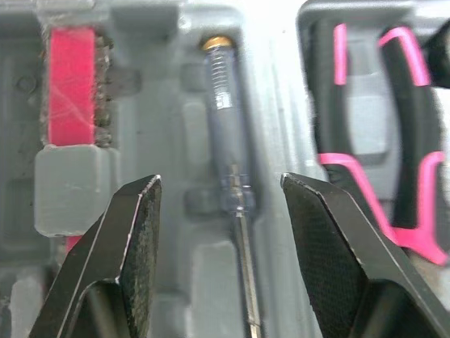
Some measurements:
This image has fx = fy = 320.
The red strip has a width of 0.7 in.
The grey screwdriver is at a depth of 5.0 in.
